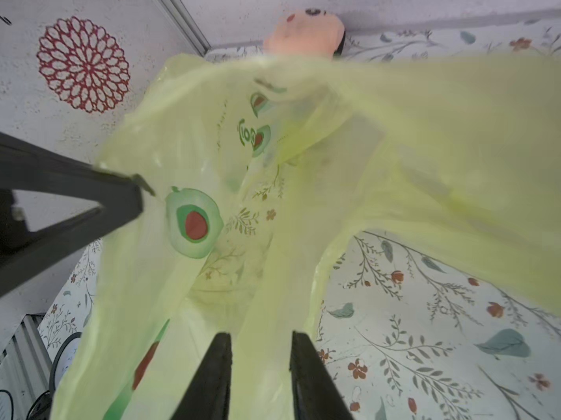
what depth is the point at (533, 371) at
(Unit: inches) I'd estimate 8.9 in.
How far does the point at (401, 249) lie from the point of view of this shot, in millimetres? Somewhere near 297 mm.
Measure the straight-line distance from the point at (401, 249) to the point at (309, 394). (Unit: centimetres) I'd say 25.7 cm.
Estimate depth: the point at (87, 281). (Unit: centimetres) About 50.7 cm from the camera.
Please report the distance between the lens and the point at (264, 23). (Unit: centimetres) Roughly 55.7 cm from the viewpoint.
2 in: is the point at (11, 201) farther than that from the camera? yes
